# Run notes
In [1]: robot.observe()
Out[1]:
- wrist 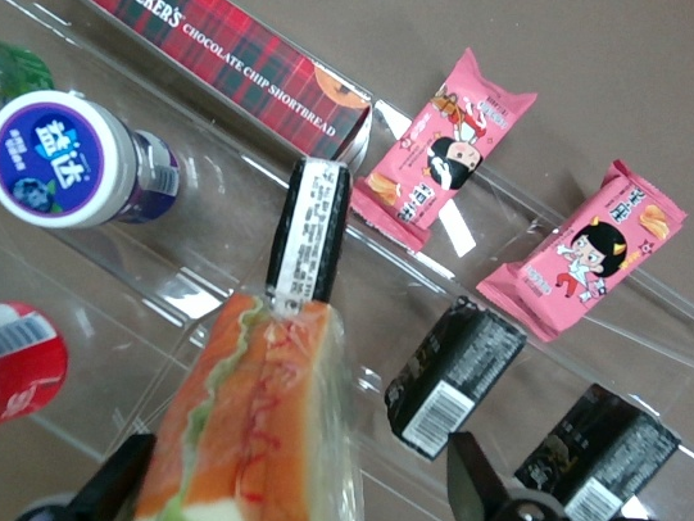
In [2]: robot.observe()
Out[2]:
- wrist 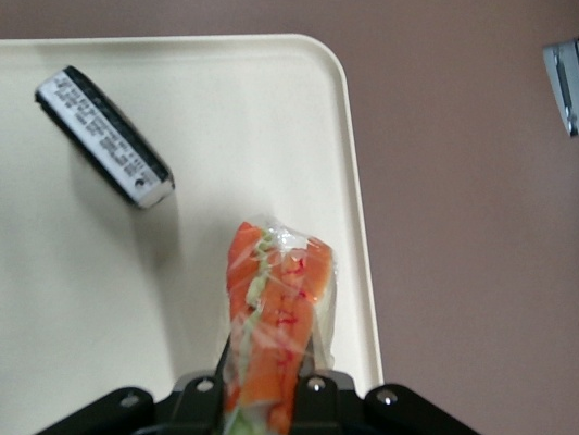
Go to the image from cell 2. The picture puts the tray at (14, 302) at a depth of 9.7 inches.
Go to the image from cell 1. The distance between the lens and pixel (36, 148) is 7.6 inches.
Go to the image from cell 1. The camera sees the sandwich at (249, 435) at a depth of 5.4 inches.
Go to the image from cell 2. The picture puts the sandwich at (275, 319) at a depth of 5.6 inches.
